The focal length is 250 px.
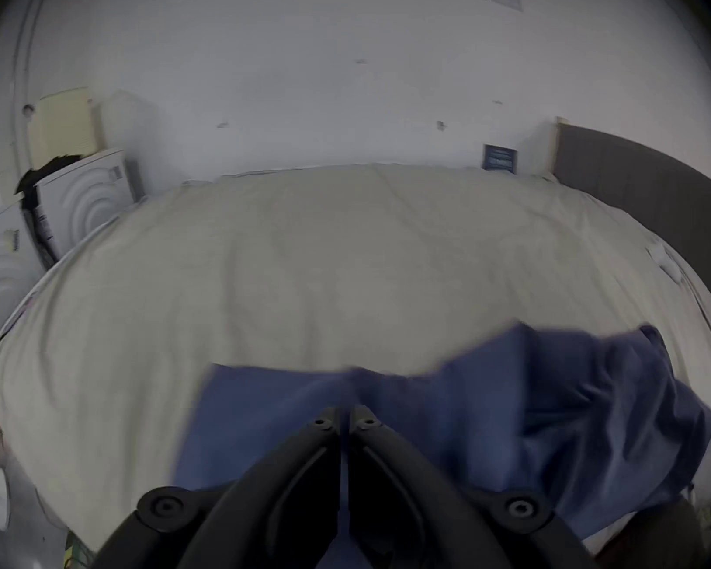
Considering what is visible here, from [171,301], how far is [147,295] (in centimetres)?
5.5

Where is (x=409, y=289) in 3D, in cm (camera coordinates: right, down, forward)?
(5.6, 0.5, 25.5)

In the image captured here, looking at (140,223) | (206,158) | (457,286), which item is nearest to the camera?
(457,286)

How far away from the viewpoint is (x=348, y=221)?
0.400 meters

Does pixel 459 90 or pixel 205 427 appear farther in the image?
pixel 459 90

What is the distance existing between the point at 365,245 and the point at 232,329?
199 millimetres

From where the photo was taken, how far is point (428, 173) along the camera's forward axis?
75.0 cm

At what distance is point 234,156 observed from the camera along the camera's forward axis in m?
1.008

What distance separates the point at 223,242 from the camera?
0.359 metres

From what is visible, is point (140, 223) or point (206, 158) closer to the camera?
point (140, 223)

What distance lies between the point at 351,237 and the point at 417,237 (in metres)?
0.094

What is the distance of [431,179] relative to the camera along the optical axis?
66.7 centimetres

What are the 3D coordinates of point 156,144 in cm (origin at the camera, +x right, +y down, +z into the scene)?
(-105.8, -78.3, 92.1)

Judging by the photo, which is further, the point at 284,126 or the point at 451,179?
the point at 284,126

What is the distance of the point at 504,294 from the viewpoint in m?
0.246

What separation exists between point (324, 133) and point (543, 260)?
993mm

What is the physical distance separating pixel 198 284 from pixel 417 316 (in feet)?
0.846

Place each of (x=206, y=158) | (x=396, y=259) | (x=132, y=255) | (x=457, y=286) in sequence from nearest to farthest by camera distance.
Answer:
(x=457, y=286), (x=396, y=259), (x=132, y=255), (x=206, y=158)

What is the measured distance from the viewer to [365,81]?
32.40 inches

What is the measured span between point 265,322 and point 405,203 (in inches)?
14.39

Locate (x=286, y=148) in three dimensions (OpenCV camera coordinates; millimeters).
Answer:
(-307, -620, 999)

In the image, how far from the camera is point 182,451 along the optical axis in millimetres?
120

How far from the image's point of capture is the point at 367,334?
0.681 feet
